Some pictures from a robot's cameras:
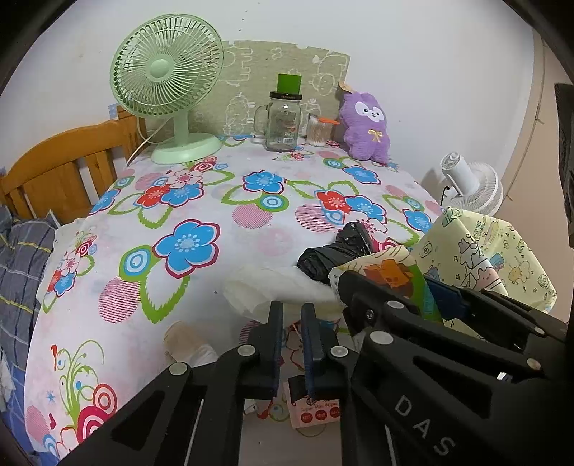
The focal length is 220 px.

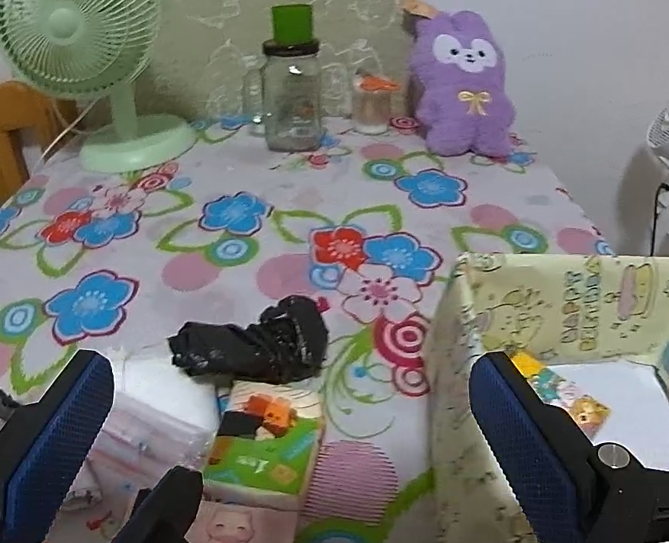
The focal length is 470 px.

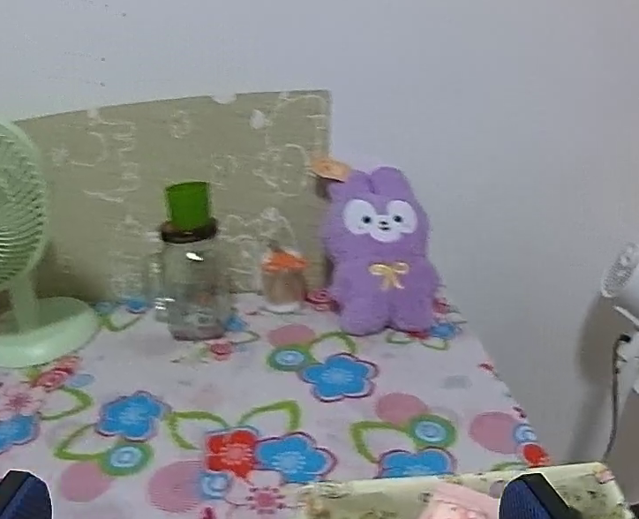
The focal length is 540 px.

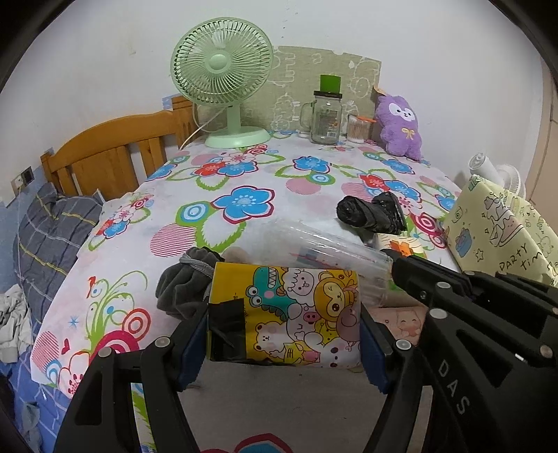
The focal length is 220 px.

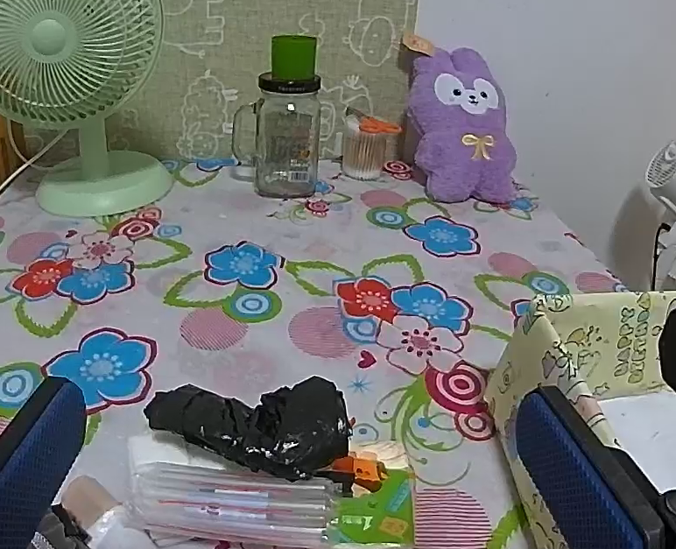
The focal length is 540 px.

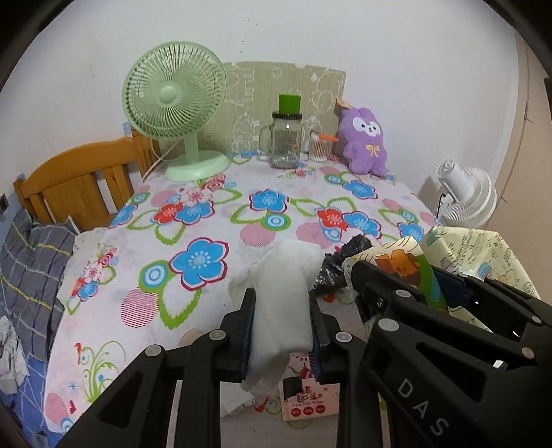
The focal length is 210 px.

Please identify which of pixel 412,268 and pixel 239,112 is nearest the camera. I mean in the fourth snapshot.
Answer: pixel 412,268
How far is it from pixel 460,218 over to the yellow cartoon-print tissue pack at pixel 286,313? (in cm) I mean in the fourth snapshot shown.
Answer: approx. 24.0 cm
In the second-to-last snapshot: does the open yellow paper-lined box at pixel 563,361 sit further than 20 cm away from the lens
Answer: yes
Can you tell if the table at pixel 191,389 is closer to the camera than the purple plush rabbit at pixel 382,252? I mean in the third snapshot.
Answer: yes
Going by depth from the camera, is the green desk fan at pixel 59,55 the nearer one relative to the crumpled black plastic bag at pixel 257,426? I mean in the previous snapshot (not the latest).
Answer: no
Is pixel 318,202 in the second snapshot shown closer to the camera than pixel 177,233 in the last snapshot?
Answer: no
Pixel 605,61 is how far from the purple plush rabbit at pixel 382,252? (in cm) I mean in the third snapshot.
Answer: approx. 47.7 cm
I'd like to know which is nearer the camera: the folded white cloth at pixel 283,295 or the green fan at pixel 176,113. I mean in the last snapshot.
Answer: the folded white cloth
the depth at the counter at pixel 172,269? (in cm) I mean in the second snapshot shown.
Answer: approx. 39.8 cm
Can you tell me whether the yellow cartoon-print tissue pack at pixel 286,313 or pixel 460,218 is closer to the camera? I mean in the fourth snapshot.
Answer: the yellow cartoon-print tissue pack at pixel 286,313
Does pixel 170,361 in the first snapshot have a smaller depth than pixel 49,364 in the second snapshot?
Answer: yes
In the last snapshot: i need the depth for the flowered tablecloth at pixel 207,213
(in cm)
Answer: approx. 35.7 cm
